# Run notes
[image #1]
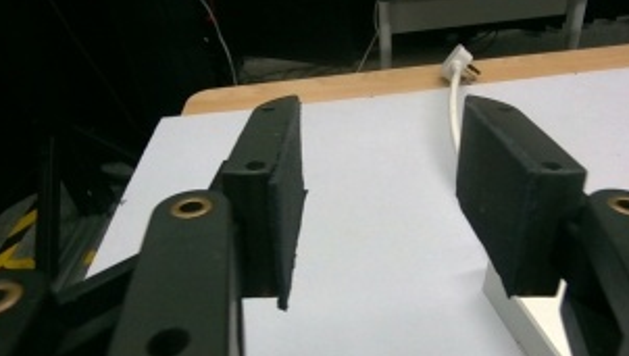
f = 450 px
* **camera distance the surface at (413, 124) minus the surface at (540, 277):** 30.3 centimeters
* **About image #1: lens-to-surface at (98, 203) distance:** 141.7 centimeters
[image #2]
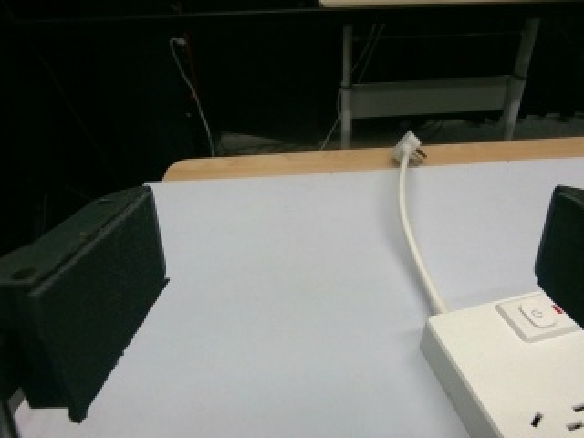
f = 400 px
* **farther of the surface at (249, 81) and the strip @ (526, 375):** the surface at (249, 81)
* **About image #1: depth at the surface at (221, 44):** 189.8 centimeters
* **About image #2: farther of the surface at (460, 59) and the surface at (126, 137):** the surface at (460, 59)
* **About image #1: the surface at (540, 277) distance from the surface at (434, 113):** 32.7 centimeters
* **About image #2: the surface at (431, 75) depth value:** 200.2 centimeters
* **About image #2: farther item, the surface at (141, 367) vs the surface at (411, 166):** the surface at (411, 166)
